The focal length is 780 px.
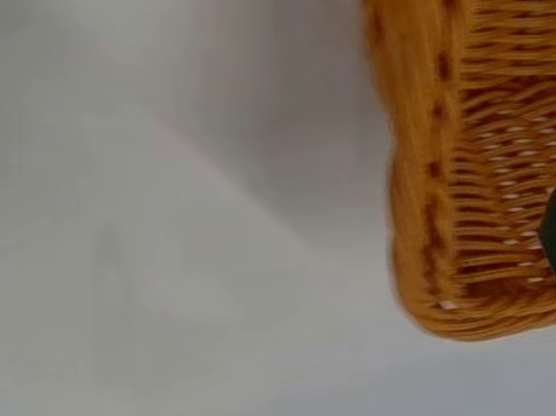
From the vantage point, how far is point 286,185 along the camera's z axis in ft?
0.936

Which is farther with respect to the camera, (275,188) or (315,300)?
(315,300)

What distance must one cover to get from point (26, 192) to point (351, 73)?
0.383 ft

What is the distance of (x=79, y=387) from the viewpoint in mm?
295

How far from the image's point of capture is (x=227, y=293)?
0.299m

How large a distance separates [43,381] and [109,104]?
113 mm

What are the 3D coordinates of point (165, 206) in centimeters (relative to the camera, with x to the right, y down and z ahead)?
(-4.0, 0.0, 27.1)

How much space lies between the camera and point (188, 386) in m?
0.314

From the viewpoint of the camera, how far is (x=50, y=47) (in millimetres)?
231

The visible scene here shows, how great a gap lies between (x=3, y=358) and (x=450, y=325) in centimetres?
16.0

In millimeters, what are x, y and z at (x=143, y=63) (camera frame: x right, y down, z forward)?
(-43, -45, 244)

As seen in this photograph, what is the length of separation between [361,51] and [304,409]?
0.161m

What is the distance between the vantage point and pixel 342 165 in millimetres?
290

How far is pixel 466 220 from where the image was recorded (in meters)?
0.237

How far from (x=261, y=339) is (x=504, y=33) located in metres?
0.146

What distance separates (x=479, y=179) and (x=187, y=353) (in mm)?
131

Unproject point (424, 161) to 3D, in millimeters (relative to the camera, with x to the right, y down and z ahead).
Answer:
(34, -11, 187)

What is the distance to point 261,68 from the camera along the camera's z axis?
0.852 feet

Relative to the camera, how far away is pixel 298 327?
32.0 cm
